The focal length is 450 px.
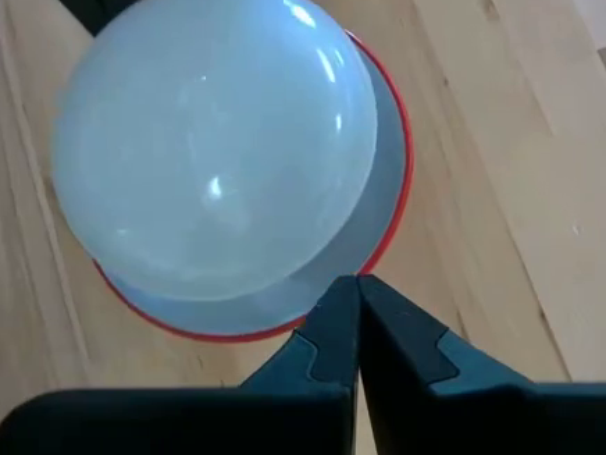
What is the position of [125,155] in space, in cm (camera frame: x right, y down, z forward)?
(-4.6, -1.9, 11.9)

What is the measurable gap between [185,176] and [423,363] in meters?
0.08

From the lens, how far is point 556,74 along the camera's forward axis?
27.3 cm

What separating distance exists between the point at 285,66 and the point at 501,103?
210mm

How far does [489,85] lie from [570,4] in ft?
0.24

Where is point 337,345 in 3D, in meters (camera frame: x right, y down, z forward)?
(0.005, 0.018, 0.071)

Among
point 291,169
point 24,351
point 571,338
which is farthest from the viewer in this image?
point 24,351

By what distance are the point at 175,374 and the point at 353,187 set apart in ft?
0.73

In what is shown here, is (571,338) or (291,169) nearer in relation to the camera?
(291,169)

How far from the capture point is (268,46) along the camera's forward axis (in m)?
0.12

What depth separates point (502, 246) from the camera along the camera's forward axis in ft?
0.88

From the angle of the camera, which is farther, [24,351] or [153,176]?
[24,351]

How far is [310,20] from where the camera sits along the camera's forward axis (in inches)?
4.73

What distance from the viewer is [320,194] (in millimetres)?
113

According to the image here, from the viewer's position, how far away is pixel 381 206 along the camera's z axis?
0.14 metres

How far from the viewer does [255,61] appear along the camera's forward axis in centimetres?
11.6

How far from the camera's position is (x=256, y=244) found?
11.3 cm

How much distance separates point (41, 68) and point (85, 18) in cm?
22.0

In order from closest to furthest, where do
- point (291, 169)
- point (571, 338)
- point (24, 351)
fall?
point (291, 169), point (571, 338), point (24, 351)

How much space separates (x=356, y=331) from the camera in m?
0.08

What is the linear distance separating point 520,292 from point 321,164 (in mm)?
203

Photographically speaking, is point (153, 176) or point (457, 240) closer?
point (153, 176)

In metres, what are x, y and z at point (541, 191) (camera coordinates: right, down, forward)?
(0.146, -0.022, 0.267)
